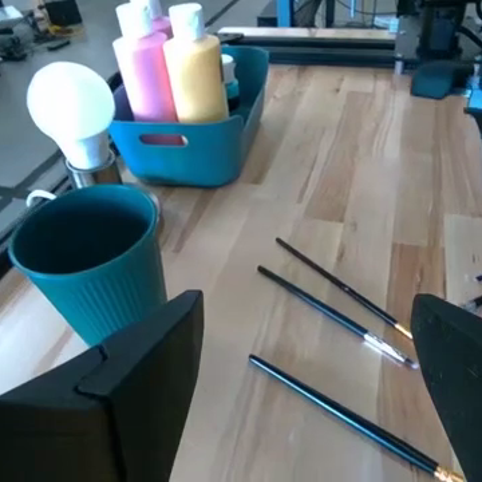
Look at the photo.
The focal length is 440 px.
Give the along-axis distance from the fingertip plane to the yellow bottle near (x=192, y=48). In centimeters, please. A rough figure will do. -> 31 cm
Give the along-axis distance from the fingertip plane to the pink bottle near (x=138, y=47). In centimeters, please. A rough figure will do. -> 32 cm
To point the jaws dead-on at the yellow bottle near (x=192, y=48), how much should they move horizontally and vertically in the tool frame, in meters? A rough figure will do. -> 0.08 m left, then 0.09 m up
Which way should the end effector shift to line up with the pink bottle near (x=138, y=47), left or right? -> Left
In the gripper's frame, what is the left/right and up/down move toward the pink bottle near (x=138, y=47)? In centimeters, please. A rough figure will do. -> 13 cm left, then 9 cm up
